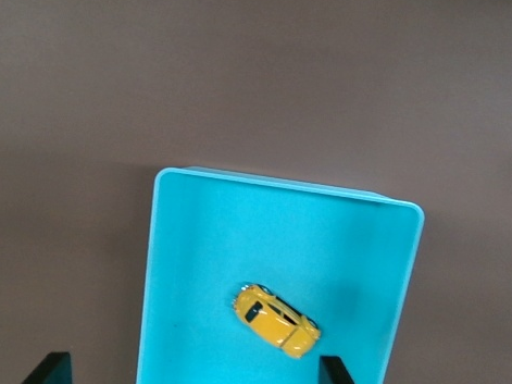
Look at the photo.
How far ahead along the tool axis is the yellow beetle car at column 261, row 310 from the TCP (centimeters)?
30.0
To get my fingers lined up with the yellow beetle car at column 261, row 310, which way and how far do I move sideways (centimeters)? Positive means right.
5.3
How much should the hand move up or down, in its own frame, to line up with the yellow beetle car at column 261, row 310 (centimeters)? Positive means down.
8.6
